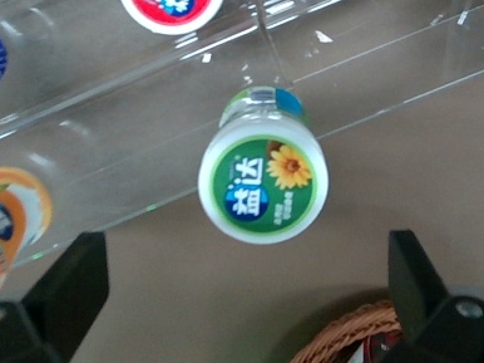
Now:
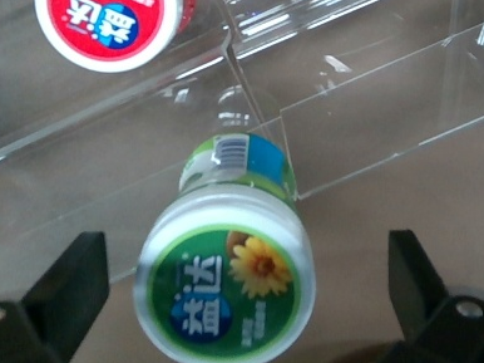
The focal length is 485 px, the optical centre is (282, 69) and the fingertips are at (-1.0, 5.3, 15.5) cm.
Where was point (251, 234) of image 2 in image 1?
[284, 143]
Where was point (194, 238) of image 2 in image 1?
[244, 144]
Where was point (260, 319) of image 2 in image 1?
[287, 205]
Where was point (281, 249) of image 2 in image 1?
[304, 154]
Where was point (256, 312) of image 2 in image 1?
[285, 199]
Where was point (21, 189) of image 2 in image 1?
[95, 127]
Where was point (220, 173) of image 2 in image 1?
[255, 109]
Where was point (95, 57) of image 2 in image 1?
[161, 22]
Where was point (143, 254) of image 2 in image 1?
[206, 158]
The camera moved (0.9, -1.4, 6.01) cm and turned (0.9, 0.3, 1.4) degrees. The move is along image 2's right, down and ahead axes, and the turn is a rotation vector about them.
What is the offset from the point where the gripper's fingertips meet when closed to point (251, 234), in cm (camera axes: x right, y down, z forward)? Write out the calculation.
In image 1: (284, 143)
Lens distortion: small
Without the rotation = (284, 143) rotated by (-0.9, -0.3, -1.4) degrees = (283, 151)
Shift in y = 151 - 234 = -83 px
Pixels from centre = 151 - 69 = 82 px
Depth = (focal length * move down - pixels from centre * move ahead) / shift = (485 * (-1.4) - 82 * 6.01) / (-83) = (-679 - 492.82) / (-83) = -1171.82 / (-83) = 14.1 cm
Right of the camera = (x - centre x) * depth / focal length = (251 - 282) * 14.1 / 485 = -0.9 cm
Down from the camera = (y - centre y) * depth / focal length = (234 - 69) * 14.1 / 485 = 4.8 cm
From the fingertips = (right, down, depth) - fingertips = (-0.9, 4.8, 14.1) - (-1.0, 5.3, 15.5) = (0.1, -0.5, -1.4) cm
Between the fingers? yes
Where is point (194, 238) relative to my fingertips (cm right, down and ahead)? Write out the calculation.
In image 1: (244, 144)
Lens distortion: small
Without the rotation = (244, 144) rotated by (-0.9, -0.3, -1.4) degrees = (243, 153)
Shift in y = 153 - 238 = -85 px
Pixels from centre = 153 - 69 = 84 px
Depth = (focal length * move down - pixels from centre * move ahead) / shift = (485 * (-1.4) - 84 * 6.01) / (-85) = (-679 - 504.84) / (-85) = -1183.84 / (-85) = 13.9 cm
Right of the camera = (x - centre x) * depth / focal length = (194 - 282) * 13.9 / 485 = -2.5 cm
Down from the camera = (y - centre y) * depth / focal length = (238 - 69) * 13.9 / 485 = 4.8 cm
From the fingertips = (right, down, depth) - fingertips = (-2.5, 4.8, 13.9) - (-1.0, 5.3, 15.5) = (-1.5, -0.5, -1.6) cm
Between the fingers? yes
